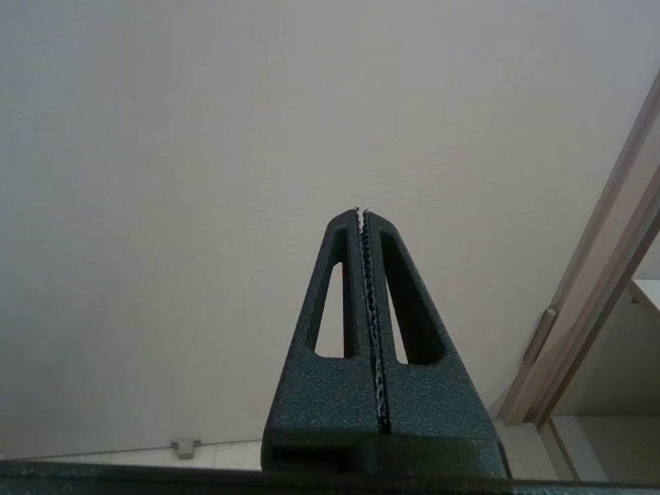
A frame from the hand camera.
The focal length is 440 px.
the spot at pixel (654, 47) distance from viewpoint: 44 cm
camera depth of the spot at pixel (242, 167): 48 cm
the spot at pixel (533, 67) depth from viewpoint: 44 cm
the spot at pixel (126, 253) → the spot at pixel (654, 47) length: 61 cm
camera depth of the spot at pixel (49, 231): 51 cm
camera depth of the spot at pixel (86, 40): 39 cm
distance camera to the spot at pixel (133, 58): 41 cm
